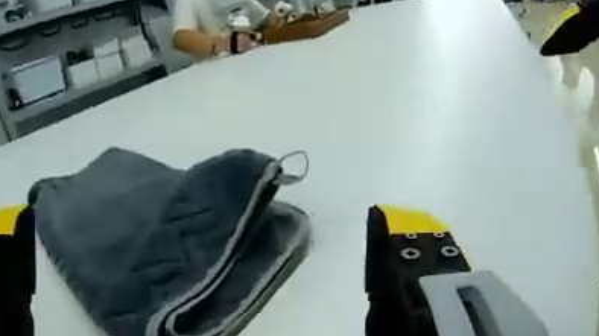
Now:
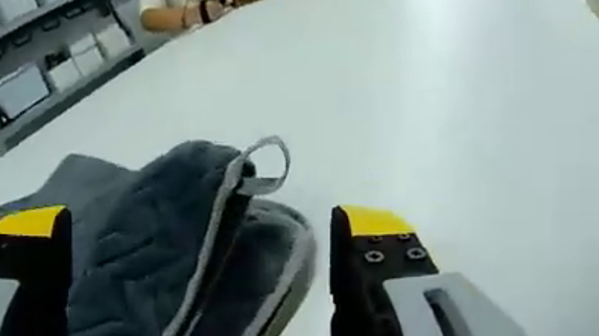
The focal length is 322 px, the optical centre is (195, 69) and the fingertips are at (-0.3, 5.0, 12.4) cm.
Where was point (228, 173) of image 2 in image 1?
[267, 171]
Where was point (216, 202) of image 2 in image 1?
[256, 189]
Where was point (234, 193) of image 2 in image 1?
[270, 184]
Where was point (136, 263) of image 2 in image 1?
[195, 223]
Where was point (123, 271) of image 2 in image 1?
[186, 227]
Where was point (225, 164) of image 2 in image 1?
[266, 165]
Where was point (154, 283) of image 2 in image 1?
[204, 239]
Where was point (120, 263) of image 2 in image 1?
[185, 222]
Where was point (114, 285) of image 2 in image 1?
[179, 236]
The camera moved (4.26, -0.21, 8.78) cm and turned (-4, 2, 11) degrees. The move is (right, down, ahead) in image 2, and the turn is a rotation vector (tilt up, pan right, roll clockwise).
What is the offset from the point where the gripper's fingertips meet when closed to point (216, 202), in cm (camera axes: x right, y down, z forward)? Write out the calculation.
In image 1: (256, 189)
Lens distortion: small
Corrected for the turn = (256, 189) rotated by (4, -2, -11) degrees = (262, 151)
Disparity in y = 151 - 202 = -51 px
Pixels from centre = 151 - 69 = 82 px
Depth = (focal length × move down - pixels from centre × move ahead) / disparity = (322 × (-0.21) - 82 × 8.78) / (-51) = (-67.62 - 719.96) / (-51) = -787.58 / (-51) = 15.4 cm
Right of the camera ≈ 1.1 cm
Down from the camera ≈ 6.8 cm
From the fingertips = (right, down, depth) - fingertips = (1.1, 6.8, 15.4) - (-0.3, 5.0, 12.4) = (1.4, 1.8, 3.0) cm
Between the fingers? no
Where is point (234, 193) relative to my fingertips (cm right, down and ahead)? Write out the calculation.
In image 1: (270, 184)
Lens distortion: small
Corrected for the turn = (270, 184) rotated by (4, -2, -11) degrees = (275, 144)
Disparity in y = 144 - 193 = -49 px
Pixels from centre = 144 - 69 = 75 px
Depth = (focal length × move down - pixels from centre × move ahead) / disparity = (322 × (-0.21) - 75 × 8.78) / (-49) = (-67.62 - 658.5) / (-49) = -726.12 / (-49) = 14.8 cm
Right of the camera ≈ 1.9 cm
Down from the camera ≈ 6.0 cm
From the fingertips = (right, down, depth) - fingertips = (1.9, 6.0, 14.8) - (-0.3, 5.0, 12.4) = (2.2, 1.0, 2.4) cm
Between the fingers? no
